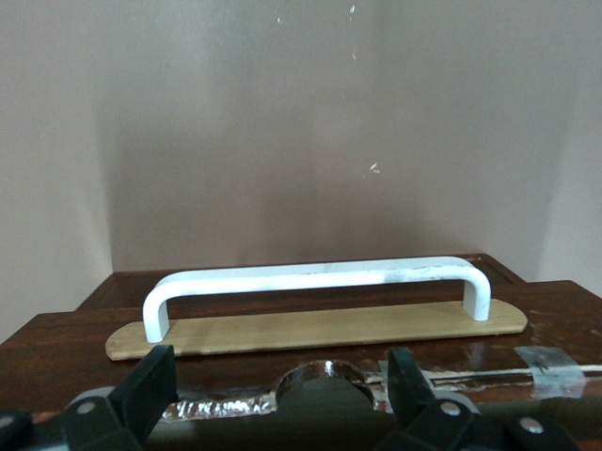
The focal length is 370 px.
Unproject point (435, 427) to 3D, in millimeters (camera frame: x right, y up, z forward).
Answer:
(35, -52, 95)

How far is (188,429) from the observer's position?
16.5 centimetres

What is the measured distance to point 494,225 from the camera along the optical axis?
13.20 inches

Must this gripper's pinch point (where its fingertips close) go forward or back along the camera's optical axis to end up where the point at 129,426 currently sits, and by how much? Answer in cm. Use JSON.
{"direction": "back", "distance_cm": 5.5}

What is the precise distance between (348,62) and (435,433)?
0.862ft

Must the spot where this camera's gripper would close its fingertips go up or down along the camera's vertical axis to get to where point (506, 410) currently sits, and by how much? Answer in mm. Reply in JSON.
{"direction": "down", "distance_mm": 22}

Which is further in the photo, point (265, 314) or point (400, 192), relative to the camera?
point (400, 192)

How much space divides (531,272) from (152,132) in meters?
0.370

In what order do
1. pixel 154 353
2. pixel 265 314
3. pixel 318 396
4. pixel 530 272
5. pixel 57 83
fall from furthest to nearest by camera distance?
pixel 530 272
pixel 57 83
pixel 265 314
pixel 318 396
pixel 154 353

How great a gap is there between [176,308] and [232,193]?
0.121m

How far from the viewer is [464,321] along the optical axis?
0.194 meters

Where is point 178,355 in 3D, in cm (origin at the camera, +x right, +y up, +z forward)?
(-6.1, -6.1, 17.6)

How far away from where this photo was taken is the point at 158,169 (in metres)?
0.299

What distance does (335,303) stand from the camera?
22.2cm

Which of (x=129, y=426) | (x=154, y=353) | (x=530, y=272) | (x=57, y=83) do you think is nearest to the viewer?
(x=129, y=426)

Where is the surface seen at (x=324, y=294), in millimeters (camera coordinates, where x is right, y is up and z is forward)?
(13, -41, 230)

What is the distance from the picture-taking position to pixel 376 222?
32.7 centimetres

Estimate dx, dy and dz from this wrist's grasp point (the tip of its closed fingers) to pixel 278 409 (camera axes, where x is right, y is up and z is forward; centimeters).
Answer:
(-0.1, -2.0, 0.1)

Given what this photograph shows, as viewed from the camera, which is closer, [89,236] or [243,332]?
[243,332]

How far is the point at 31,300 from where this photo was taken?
1.084 feet

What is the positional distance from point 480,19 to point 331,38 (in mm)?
115

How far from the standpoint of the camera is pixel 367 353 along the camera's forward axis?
0.177 m

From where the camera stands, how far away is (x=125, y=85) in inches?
10.90

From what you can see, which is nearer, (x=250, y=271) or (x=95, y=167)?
(x=250, y=271)

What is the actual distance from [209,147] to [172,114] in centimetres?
3.8

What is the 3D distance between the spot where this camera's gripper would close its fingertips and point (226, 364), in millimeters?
27

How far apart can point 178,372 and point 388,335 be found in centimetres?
10.3
